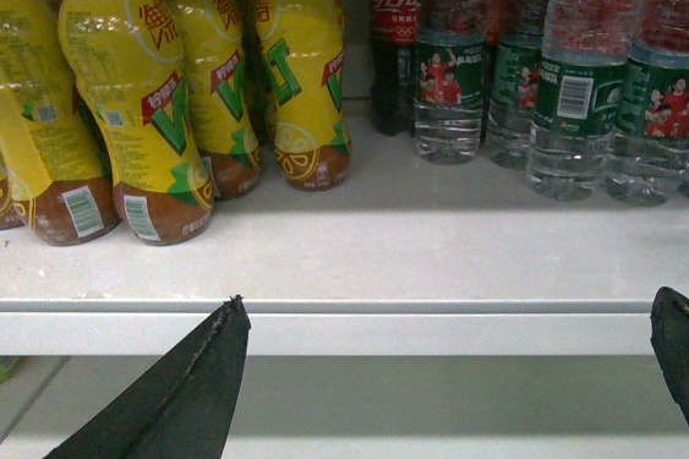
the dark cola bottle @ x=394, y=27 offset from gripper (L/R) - 1.4 centimeters to the left
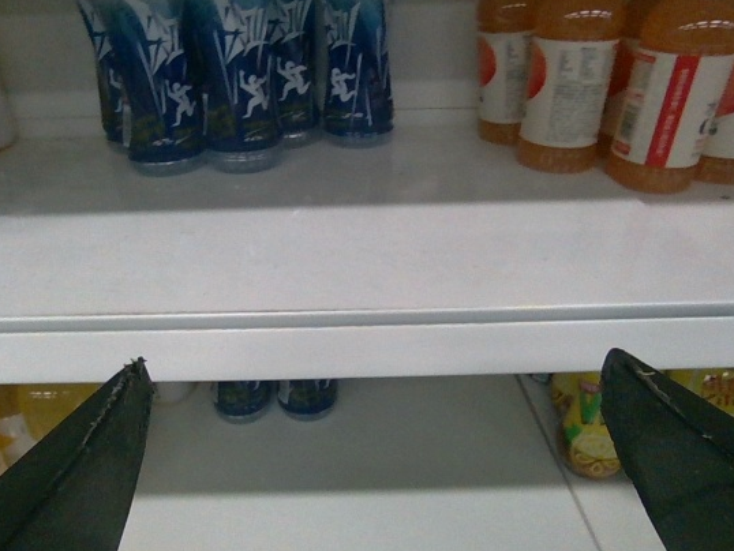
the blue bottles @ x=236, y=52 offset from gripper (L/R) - 7.3 centimeters to the left
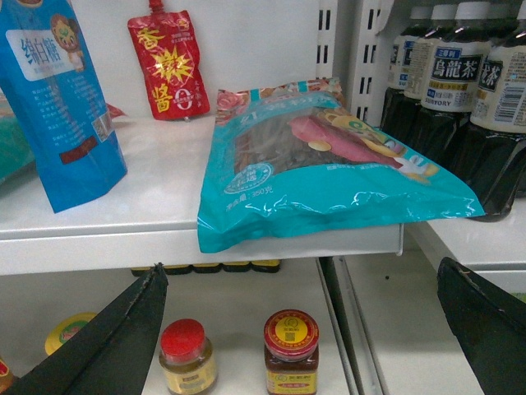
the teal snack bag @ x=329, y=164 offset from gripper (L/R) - 3.8 centimeters to the right
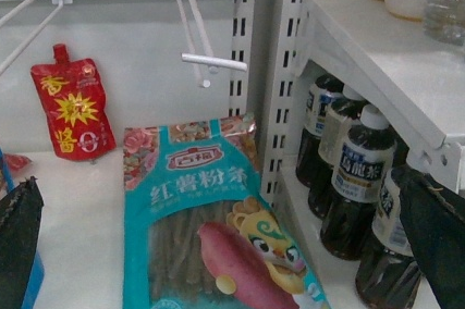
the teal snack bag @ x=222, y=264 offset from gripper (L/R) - 3.6 centimeters to the right
